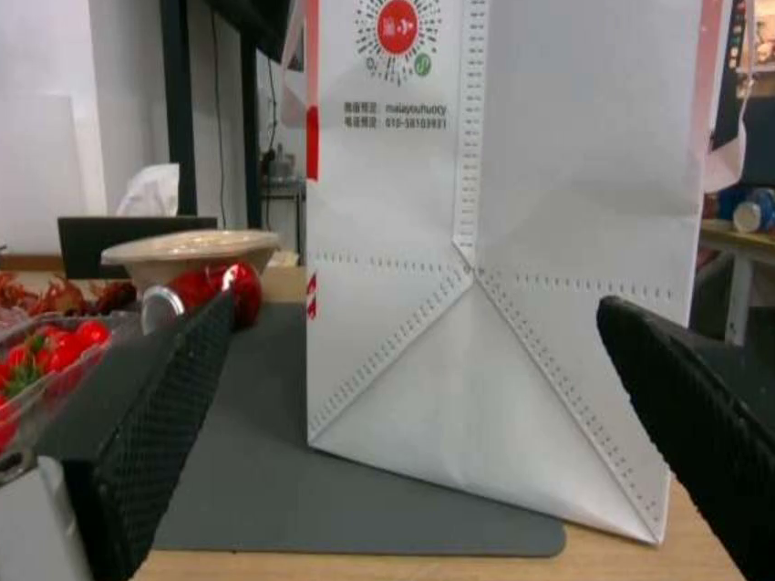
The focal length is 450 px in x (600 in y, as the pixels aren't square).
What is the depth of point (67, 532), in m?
0.061
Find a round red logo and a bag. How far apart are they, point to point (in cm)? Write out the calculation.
Round red logo: at (397, 24), depth ≈ 23.2 cm
Bag: at (503, 229), depth ≈ 22.4 cm
Offset across the image ≈ 9.7 cm
Depth offset = 23.2 - 22.4 = 0.8 cm
Total distance = sqrt(offset across the image^2 + depth offset^2) = sqrt(9.7^2 + 0.8^2) = 9.7 cm
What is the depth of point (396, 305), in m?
0.251
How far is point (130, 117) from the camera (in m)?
0.888
